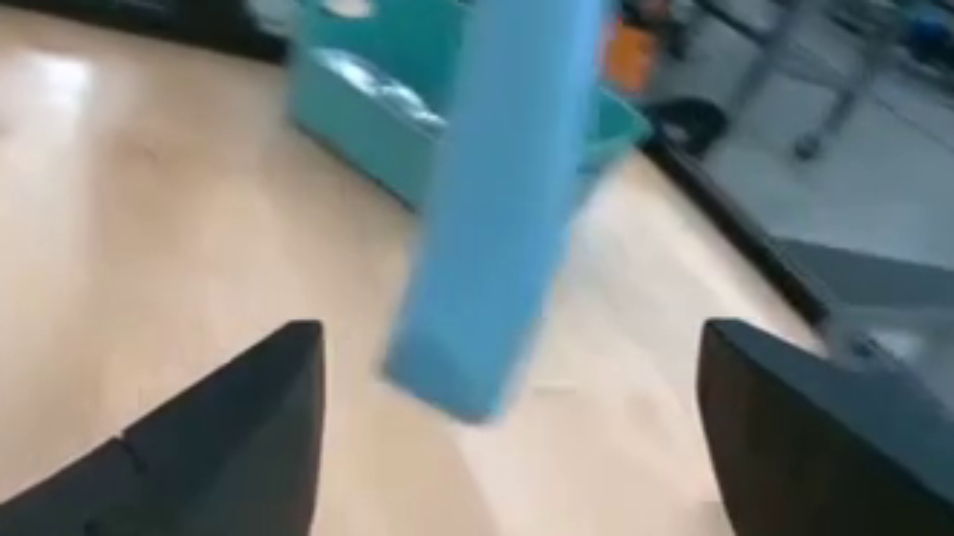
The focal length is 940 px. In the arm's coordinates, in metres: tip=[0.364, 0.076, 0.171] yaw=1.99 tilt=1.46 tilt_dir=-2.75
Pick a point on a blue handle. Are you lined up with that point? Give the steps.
Blue handle: pixel (534, 15)
Spot straight below the gripper: (512, 352)
Offset right in the picture ≈ -0.010 m, after correcting for the viewing angle (in raw pixels, the point is right of the landing spot)
Offset up in the picture ≈ 0.007 m
Picture right, in the arm's axes = (cos(yaw), sin(yaw)) = (cos(1.99), sin(1.99)) = (-0.407, 0.913)
Picture up, in the arm's axes = (-sin(yaw), cos(yaw)) = (-0.913, -0.407)
Move = offset right × picture right + offset up × picture up = -0.010 × (-0.407, 0.913) + 0.007 × (-0.913, -0.407) = (-0.002, -0.012) m
New position = tip + move = (0.364, 0.076) + (-0.002, -0.012) = (0.362, 0.064) m
Length of the move = √((-0.002)² + (-0.012)²) = 0.012 m
Lined up (within 0.02 m)? 0.012 < 0.02, so yes
